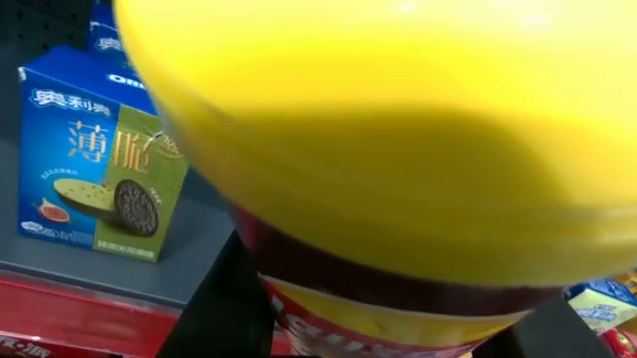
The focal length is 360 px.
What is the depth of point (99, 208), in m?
0.238
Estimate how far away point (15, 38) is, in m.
0.368
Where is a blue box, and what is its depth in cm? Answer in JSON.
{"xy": [99, 155], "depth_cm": 21.7}
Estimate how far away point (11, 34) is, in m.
0.367
